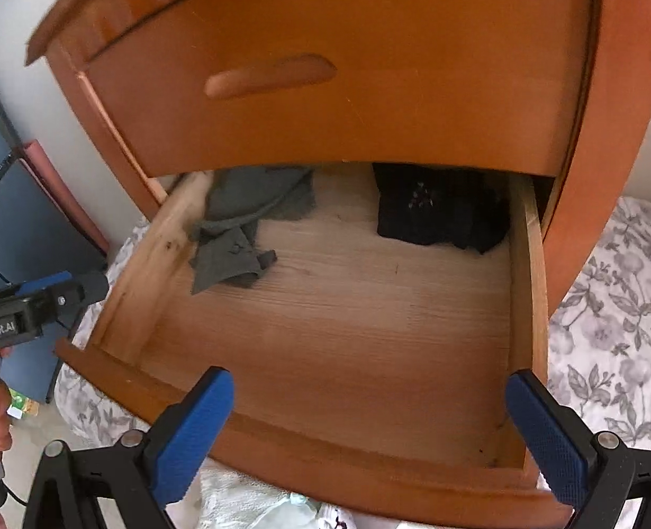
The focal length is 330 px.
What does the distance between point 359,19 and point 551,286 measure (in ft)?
0.857

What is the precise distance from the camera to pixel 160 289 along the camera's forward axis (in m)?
0.323

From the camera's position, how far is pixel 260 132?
0.726ft

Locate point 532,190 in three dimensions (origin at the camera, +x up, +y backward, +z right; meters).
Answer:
(0.059, -0.211, 0.159)

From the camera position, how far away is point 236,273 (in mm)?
273

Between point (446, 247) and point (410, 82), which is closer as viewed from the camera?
point (410, 82)

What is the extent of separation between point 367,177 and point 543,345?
0.858ft

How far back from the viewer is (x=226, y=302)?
304mm

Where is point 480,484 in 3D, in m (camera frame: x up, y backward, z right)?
(-0.087, -0.095, 0.058)

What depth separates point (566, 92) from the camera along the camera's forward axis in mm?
121

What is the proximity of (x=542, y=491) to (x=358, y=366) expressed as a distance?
0.542 ft

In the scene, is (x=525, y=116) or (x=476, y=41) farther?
(x=525, y=116)

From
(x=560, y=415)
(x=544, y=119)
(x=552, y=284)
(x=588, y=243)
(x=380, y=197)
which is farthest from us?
(x=380, y=197)

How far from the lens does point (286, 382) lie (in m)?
0.244

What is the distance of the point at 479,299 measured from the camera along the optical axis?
0.239 m

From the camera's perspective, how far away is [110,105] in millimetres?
229

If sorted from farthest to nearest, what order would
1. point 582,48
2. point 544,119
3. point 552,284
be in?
point 552,284, point 544,119, point 582,48

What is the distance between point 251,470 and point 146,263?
0.829ft

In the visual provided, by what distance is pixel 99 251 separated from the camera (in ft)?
4.731

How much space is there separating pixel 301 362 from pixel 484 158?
20.1 centimetres

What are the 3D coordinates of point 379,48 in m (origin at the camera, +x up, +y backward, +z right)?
(0.117, -0.146, 0.025)

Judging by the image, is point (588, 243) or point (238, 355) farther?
point (238, 355)

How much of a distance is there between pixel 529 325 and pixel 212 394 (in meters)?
0.172
